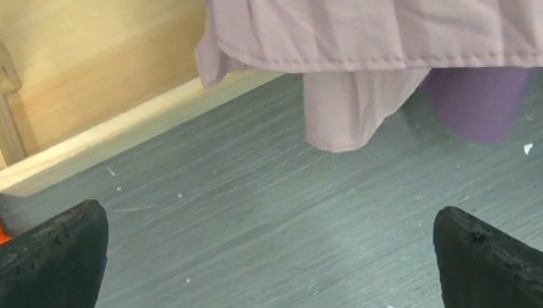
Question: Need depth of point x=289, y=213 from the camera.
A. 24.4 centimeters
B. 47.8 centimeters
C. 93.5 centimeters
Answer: B.

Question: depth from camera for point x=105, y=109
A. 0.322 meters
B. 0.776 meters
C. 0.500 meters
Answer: C.

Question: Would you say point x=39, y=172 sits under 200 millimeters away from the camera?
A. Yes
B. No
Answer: B.

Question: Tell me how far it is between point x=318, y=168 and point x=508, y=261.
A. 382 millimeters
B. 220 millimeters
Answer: A.

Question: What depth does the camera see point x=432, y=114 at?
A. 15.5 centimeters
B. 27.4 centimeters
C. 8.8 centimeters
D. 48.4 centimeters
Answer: D.

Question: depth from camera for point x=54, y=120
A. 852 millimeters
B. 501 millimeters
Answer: B.

